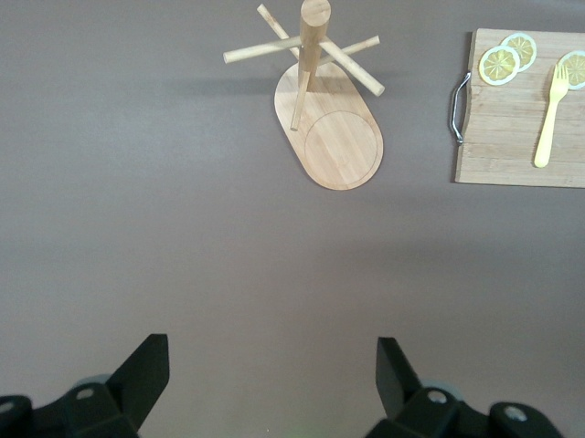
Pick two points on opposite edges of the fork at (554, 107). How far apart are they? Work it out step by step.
Physical size ≈ 15.7 cm
Edge pixels: (541, 167), (564, 67)
Apparent size = √((564 − 541)² + (167 − 67)²) = 103 px
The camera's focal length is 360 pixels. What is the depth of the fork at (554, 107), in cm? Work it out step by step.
Depth = focal length × physical size / apparent size = 360 × 15.7 / 103 = 54.9 cm
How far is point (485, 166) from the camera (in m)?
0.586
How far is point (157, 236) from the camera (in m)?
0.615
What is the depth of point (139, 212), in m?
0.607
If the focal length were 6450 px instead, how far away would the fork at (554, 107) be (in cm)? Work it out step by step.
Depth = focal length × physical size / apparent size = 6450 × 15.7 / 103 = 983.2 cm
